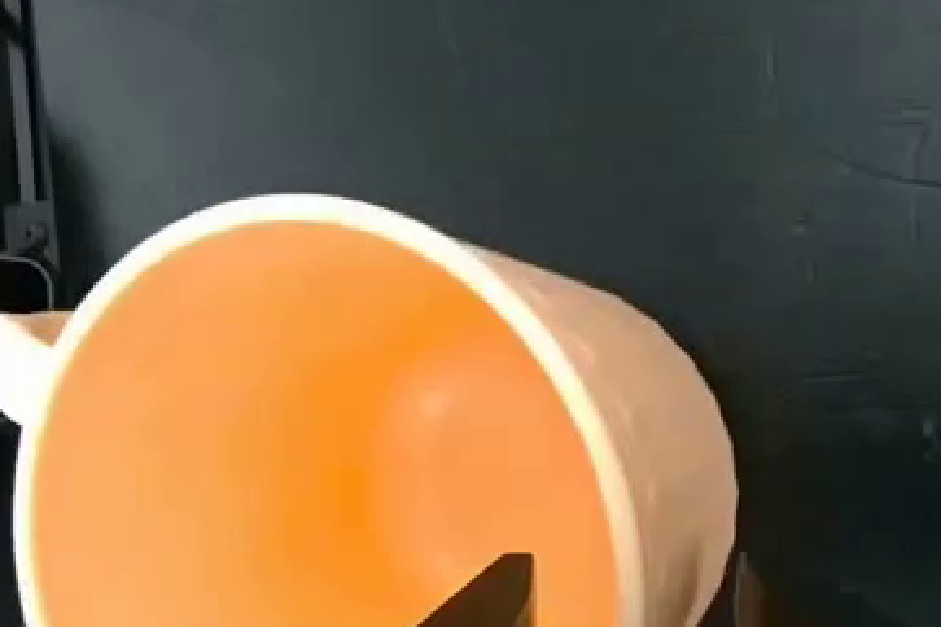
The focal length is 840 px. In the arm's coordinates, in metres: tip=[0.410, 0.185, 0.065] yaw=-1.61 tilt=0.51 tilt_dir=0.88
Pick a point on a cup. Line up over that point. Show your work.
Cup: at (338, 408)
Going straight down, the gripper lands at: (732, 519)
Gap right in the picture ≈ -0.063 m
Gap up in the picture ≈ 0.022 m
Picture right, in the arm's axes = (cos(yaw), sin(yaw)) = (cos(-1.61), sin(-1.61)) = (-0.039, -0.999)
Picture up, in the arm's axes = (-sin(yaw), cos(yaw)) = (0.999, -0.039)
Move = gap right * picture right + gap up * picture up = -0.063 * (-0.039, -0.999) + 0.022 * (0.999, -0.039) = (0.024, 0.062) m
New position = tip + move = (0.410, 0.185) + (0.024, 0.062) = (0.434, 0.247) m
Length of the move = sqrt(0.024^2 + 0.062^2) = 0.066 m
Lined up before the move (within 0.02 m)? 0.066 >= 0.02, so no
